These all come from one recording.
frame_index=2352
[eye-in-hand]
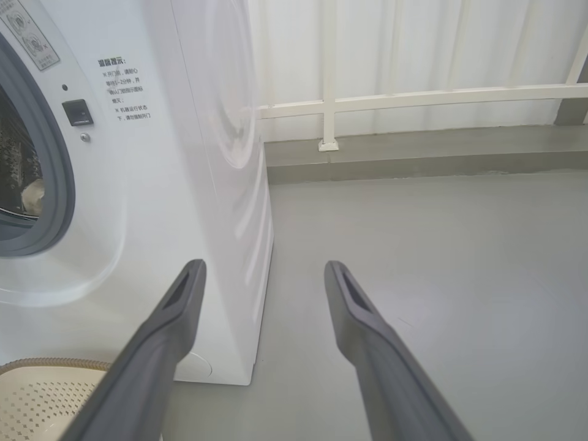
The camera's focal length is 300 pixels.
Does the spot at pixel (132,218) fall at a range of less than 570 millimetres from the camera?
yes

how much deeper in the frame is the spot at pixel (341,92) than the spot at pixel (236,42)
approximately 729 millimetres

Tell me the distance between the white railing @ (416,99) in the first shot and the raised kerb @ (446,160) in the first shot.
approximately 241 millimetres

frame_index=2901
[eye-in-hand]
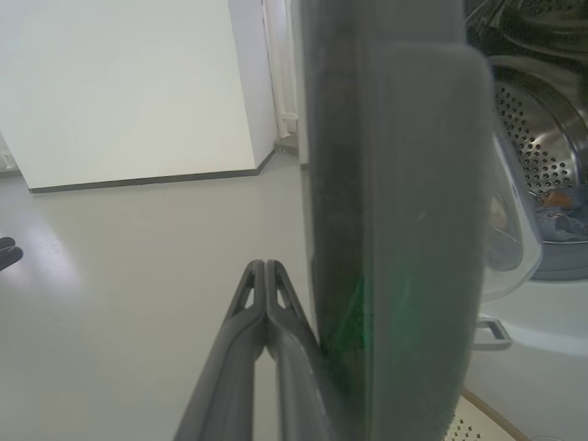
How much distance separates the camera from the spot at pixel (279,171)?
approximately 1942 millimetres

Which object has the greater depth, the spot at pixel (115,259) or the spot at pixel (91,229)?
the spot at pixel (91,229)

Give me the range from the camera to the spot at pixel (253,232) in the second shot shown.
approximately 1237 millimetres

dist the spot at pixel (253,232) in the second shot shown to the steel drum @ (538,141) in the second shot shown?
approximately 901 millimetres

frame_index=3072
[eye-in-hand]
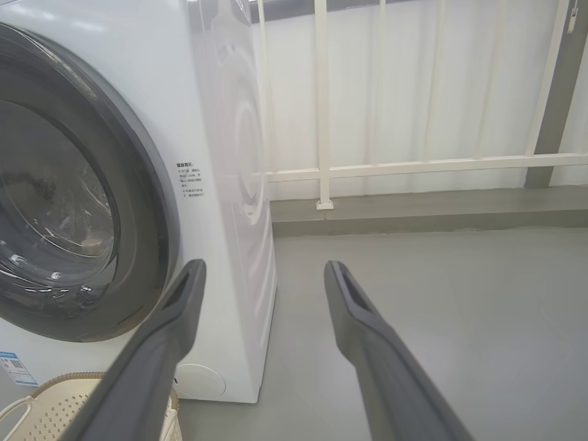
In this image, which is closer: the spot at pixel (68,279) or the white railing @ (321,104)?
the spot at pixel (68,279)

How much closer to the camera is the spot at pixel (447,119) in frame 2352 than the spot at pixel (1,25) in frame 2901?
386 millimetres

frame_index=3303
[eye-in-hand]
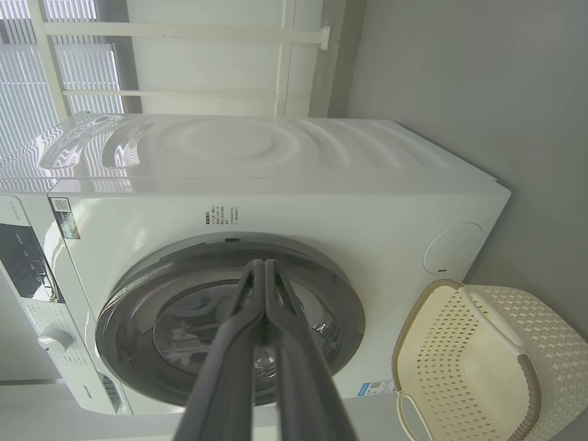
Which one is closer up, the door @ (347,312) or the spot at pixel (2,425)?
the door @ (347,312)

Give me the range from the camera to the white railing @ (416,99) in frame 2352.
approximately 1132 millimetres

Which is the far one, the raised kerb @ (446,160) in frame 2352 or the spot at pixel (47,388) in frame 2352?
the raised kerb @ (446,160) in frame 2352

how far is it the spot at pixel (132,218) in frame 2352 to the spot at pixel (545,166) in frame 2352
approximately 1274 millimetres

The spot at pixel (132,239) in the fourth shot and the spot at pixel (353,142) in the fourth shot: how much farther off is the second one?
approximately 283 millimetres

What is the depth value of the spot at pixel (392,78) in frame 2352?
approximately 1142 millimetres

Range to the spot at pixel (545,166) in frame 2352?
approximately 1081 millimetres

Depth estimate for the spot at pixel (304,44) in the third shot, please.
approximately 1219 millimetres

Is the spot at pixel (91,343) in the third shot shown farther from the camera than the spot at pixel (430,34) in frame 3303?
no

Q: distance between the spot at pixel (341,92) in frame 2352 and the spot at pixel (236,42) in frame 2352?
approximately 801 millimetres

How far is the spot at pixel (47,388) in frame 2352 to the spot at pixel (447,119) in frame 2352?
approximately 1457 millimetres

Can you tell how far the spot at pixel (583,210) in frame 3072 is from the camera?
approximately 1209 millimetres

